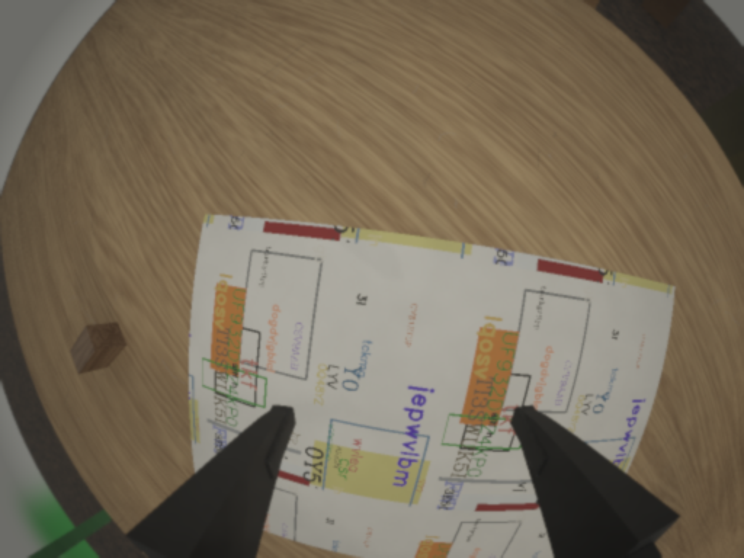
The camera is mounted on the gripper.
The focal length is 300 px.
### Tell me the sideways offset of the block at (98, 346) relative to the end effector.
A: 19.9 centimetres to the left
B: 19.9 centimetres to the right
A: 19.9 centimetres to the left

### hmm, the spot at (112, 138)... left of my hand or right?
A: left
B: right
A: left

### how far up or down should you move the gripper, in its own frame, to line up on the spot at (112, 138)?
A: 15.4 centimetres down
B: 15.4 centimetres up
B: 15.4 centimetres up

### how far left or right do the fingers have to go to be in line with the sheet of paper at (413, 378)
0.6 centimetres to the right.

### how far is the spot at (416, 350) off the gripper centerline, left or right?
0.7 centimetres to the right.

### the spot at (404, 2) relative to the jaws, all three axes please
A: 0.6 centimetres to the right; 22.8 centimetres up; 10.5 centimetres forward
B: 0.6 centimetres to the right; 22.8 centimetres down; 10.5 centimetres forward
A: 0.6 centimetres to the right; 22.8 centimetres up; 10.5 centimetres forward

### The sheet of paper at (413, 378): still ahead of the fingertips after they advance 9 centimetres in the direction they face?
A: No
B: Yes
A: No

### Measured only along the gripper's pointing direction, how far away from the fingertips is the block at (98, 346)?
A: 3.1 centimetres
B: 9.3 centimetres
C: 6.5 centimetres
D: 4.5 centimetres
A: 3.1 centimetres

